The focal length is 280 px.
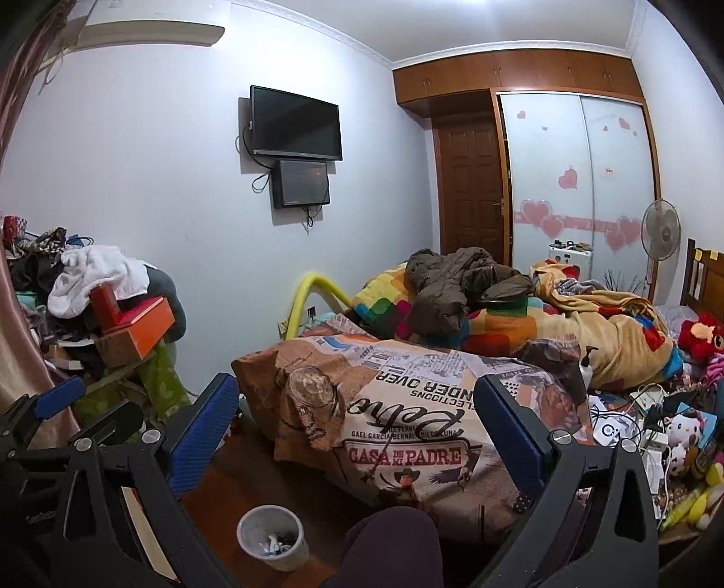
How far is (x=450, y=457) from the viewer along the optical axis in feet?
1.60

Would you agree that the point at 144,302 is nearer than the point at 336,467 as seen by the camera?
No

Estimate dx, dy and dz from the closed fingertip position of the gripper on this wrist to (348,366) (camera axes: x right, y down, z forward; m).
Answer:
(-0.015, 0.163, 0.684)

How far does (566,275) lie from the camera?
1.03 metres

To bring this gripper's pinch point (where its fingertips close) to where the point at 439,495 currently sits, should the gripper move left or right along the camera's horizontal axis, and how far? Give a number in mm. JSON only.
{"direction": "right", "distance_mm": 172}

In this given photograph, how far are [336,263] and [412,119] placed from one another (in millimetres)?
2057

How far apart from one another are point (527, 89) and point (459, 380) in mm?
2579

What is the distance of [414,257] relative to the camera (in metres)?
1.26

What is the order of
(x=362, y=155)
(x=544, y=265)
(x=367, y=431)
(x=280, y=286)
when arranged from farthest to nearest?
(x=362, y=155), (x=280, y=286), (x=544, y=265), (x=367, y=431)

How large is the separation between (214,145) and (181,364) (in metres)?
1.15

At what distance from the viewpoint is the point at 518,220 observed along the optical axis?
208.3 centimetres

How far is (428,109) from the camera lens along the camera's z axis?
2.54 metres

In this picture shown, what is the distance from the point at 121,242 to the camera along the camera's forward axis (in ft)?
2.95

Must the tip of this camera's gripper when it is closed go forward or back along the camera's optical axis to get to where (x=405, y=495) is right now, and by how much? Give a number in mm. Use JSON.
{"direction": "forward", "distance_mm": 348}

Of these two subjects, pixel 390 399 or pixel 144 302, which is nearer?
pixel 390 399

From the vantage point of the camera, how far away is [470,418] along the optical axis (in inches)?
21.17

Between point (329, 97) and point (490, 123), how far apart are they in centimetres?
191.7

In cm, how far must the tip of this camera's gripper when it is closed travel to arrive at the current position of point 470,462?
49.5

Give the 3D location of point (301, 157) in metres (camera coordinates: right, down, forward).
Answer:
(-0.318, -0.874, 1.535)

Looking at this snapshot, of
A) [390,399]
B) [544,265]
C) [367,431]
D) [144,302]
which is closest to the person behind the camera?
[367,431]

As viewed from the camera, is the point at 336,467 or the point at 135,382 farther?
the point at 135,382

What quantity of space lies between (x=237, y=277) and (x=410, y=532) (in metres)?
1.41

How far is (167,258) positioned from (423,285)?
1.15 metres

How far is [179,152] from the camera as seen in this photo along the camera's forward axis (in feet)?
3.37

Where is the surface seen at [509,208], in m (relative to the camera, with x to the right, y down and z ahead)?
(1.388, -0.806, 2.107)

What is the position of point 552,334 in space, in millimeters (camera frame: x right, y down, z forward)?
(641, 113, 727)

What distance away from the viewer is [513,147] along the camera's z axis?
74.76 inches
